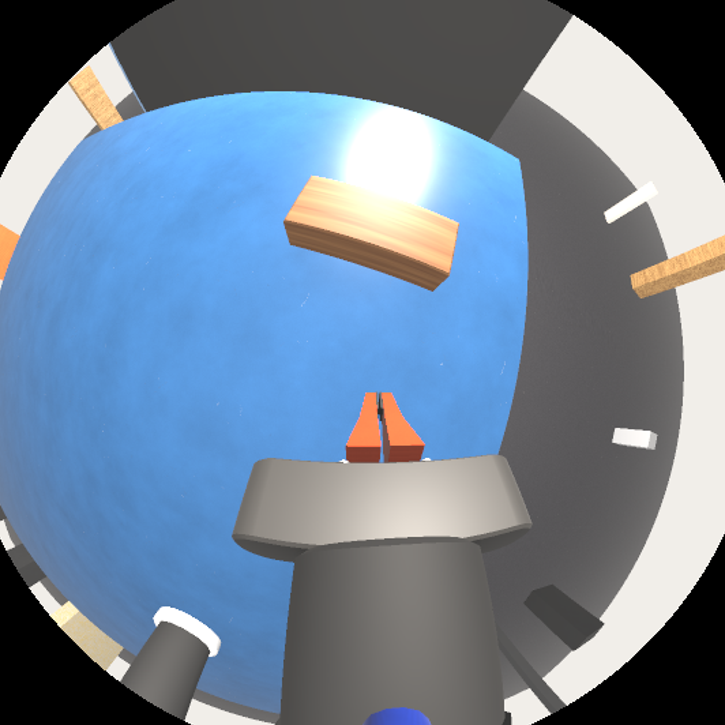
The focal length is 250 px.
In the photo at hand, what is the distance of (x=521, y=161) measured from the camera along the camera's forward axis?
1.138 meters

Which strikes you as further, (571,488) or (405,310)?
(571,488)

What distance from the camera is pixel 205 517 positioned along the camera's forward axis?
6.06 inches

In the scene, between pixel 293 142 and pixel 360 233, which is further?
pixel 293 142

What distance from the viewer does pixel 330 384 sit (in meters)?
0.176

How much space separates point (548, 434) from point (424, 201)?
124.5cm

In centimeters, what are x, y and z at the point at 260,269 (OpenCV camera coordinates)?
(-8.0, -7.3, 17.7)

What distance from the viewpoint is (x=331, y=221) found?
0.493ft

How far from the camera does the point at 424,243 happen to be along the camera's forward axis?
0.512 feet

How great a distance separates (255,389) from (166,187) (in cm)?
26.0

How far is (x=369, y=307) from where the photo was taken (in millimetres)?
184

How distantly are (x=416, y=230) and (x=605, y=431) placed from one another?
5.964 feet

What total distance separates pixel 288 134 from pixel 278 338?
9.57 inches

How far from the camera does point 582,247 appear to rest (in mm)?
1120

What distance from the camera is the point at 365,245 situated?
0.155 m

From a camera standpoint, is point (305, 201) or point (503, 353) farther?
point (503, 353)

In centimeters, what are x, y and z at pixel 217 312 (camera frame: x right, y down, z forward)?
(-11.3, -3.8, 17.0)
